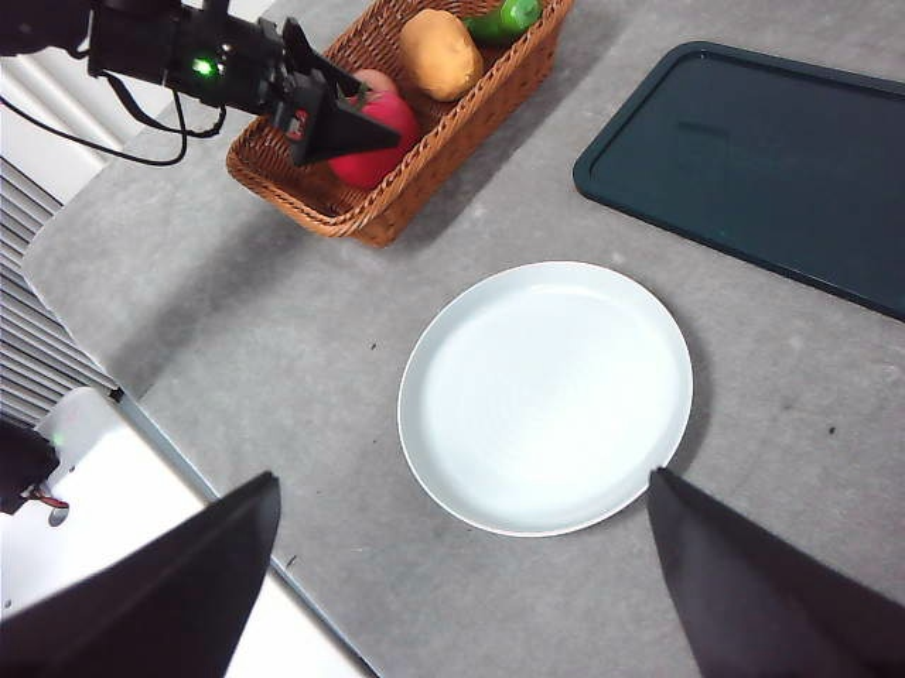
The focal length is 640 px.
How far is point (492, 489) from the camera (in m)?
0.384
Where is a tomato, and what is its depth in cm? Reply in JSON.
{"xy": [362, 170], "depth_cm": 52.1}
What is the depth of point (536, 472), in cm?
38.1
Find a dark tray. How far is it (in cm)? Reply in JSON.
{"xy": [768, 158], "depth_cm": 43.3}
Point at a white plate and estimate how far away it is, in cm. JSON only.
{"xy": [545, 391], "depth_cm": 40.5}
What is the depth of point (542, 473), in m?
0.379
